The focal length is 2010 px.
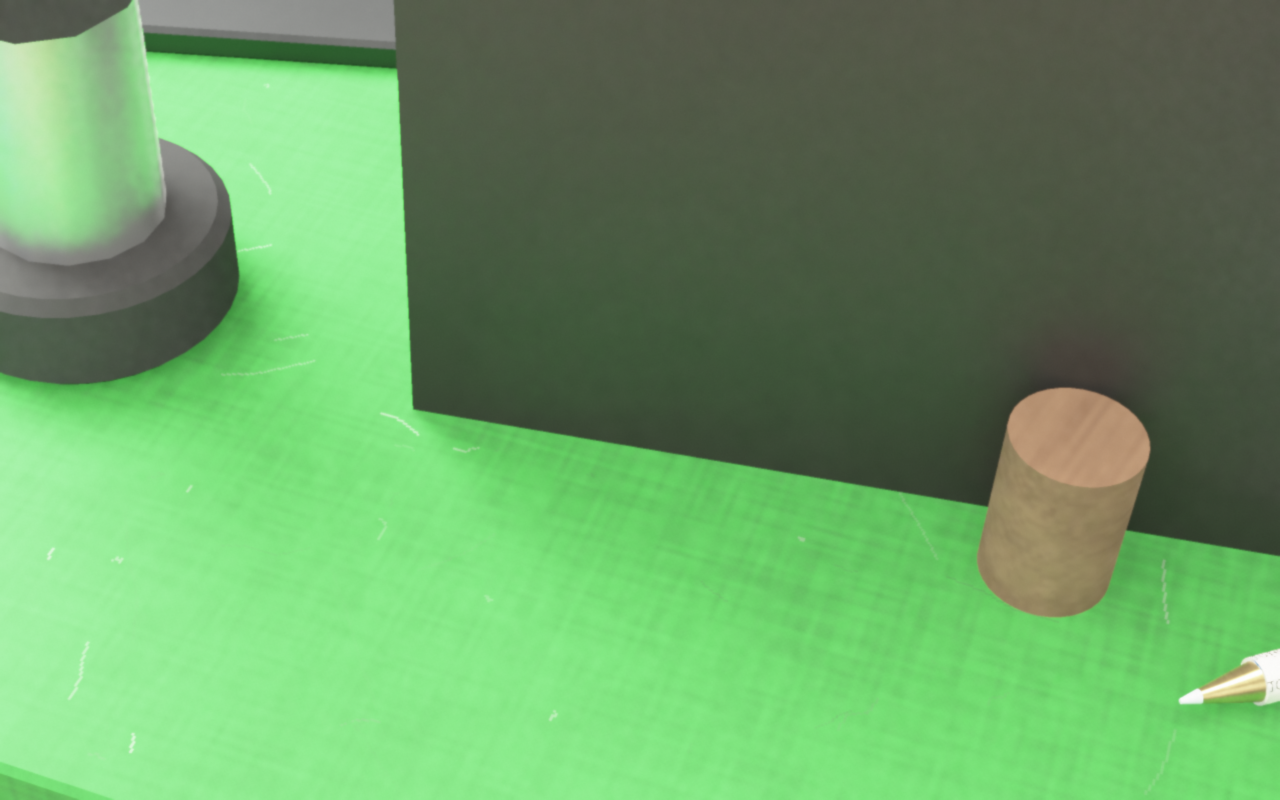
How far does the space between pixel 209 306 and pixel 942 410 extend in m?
0.231

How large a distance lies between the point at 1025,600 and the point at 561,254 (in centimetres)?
16.5

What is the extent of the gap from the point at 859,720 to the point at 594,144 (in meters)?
0.171

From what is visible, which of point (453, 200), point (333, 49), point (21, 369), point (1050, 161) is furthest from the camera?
point (333, 49)

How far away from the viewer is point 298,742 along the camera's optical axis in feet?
1.746

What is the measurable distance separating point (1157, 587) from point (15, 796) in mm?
323

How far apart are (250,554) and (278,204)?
0.533ft

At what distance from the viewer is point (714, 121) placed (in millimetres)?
530

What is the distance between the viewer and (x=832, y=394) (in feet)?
1.927

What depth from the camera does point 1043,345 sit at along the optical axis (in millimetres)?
560

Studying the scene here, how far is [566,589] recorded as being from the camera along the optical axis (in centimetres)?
57.5

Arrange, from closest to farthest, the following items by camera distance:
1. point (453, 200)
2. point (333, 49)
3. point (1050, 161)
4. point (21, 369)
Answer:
point (1050, 161) → point (453, 200) → point (21, 369) → point (333, 49)

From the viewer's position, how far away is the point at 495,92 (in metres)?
0.538

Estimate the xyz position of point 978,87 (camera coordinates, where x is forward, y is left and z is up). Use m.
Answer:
(0.508, -0.085, 0.079)

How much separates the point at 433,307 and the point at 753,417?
100 mm

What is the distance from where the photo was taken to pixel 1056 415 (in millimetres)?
558

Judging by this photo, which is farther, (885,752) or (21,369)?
(21,369)

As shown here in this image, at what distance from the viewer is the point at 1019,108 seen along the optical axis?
0.509 meters

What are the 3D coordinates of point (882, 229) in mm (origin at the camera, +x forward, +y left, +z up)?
(544, -65, 46)

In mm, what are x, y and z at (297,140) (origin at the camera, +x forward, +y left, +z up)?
(723, 123, 93)

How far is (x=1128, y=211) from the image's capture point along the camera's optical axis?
52.4cm

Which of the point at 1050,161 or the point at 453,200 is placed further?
the point at 453,200
